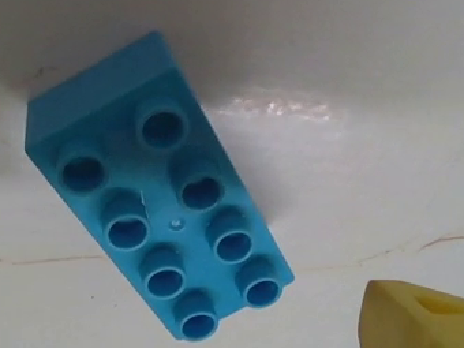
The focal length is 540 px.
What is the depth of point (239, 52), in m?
0.116
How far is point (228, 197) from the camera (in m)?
0.109
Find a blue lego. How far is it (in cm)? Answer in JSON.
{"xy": [120, 137], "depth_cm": 9.7}
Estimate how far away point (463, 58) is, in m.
0.128
